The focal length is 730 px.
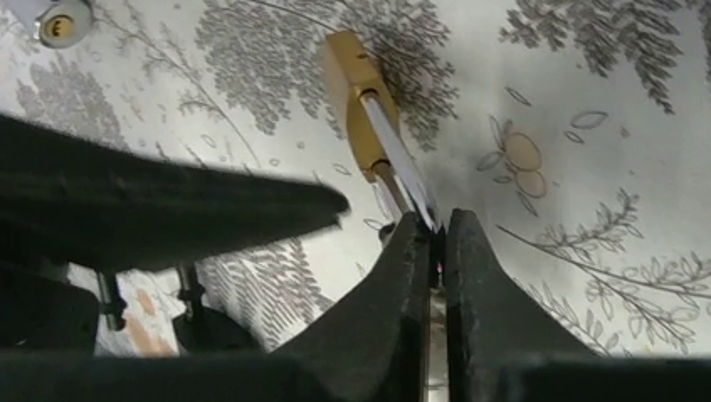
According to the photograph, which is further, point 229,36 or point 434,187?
point 229,36

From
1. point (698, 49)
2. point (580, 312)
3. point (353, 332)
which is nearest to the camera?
point (353, 332)

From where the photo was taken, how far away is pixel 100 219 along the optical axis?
0.507ft

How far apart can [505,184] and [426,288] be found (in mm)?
75

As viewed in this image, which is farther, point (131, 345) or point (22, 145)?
point (131, 345)

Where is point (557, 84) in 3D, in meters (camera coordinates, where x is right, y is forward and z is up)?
(0.043, 0.148, 0.024)

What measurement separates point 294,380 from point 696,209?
12.3 cm

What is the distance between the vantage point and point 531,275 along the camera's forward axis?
0.182 metres

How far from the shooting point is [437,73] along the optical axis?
17.5 cm

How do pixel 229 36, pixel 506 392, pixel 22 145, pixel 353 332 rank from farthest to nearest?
pixel 229 36, pixel 22 145, pixel 353 332, pixel 506 392

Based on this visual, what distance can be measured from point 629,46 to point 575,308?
0.233 feet

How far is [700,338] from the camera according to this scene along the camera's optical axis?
0.150 m

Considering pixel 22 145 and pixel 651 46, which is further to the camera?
pixel 22 145

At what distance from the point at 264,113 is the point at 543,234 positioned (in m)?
0.112

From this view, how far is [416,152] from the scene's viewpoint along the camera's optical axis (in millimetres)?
194

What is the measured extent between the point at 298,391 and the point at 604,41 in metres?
0.119

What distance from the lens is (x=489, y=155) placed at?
17.4cm

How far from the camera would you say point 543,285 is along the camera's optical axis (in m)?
0.180

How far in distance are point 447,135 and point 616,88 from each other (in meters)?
0.053

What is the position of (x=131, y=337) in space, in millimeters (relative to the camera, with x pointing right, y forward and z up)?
(-145, 509, -88)

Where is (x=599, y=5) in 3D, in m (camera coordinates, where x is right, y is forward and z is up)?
(0.047, 0.132, 0.037)

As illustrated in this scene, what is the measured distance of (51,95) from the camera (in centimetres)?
41.2

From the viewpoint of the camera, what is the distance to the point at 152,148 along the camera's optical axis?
1.100ft
